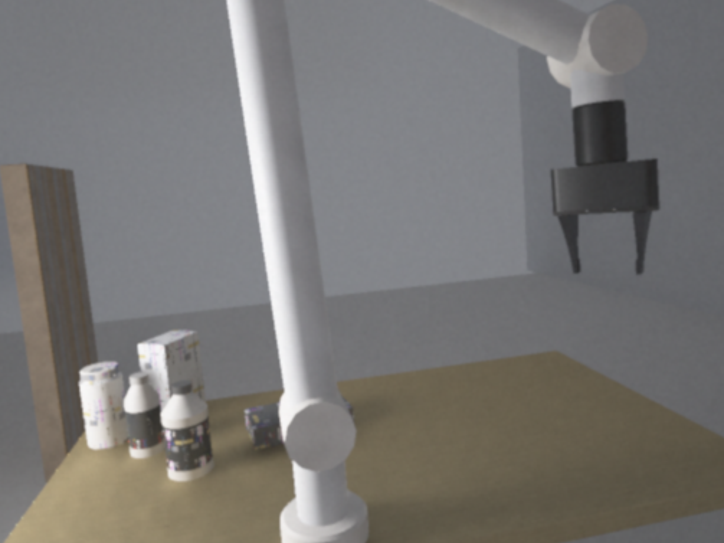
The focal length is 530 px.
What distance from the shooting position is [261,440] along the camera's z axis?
911 millimetres

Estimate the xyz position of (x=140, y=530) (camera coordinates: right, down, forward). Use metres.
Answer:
(-0.292, 0.339, 0.715)

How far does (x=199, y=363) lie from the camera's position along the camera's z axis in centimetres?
108.3

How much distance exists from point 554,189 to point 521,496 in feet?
1.35

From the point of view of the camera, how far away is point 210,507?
0.76m

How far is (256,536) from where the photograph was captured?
686 mm

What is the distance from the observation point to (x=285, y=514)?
666 millimetres

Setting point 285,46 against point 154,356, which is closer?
point 285,46

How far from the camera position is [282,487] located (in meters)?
0.79

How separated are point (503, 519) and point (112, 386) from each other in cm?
67.6

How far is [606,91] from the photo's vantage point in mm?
646

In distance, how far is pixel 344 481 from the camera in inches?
25.73

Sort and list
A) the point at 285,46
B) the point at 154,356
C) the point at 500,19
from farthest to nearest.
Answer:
1. the point at 154,356
2. the point at 500,19
3. the point at 285,46

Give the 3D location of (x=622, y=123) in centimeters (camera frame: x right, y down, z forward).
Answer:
(32.4, -18.5, 65.6)

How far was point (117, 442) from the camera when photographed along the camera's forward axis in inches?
37.64

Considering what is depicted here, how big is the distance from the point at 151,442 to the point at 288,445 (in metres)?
0.43

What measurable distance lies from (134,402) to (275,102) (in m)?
0.60

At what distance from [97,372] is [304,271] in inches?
21.63

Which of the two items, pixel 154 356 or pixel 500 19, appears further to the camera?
pixel 154 356

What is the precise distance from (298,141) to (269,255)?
0.13 meters

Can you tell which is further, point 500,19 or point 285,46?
point 500,19

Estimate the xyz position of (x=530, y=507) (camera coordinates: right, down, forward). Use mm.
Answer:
(216, 302, 703)

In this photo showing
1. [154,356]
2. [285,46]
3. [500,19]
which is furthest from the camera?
[154,356]
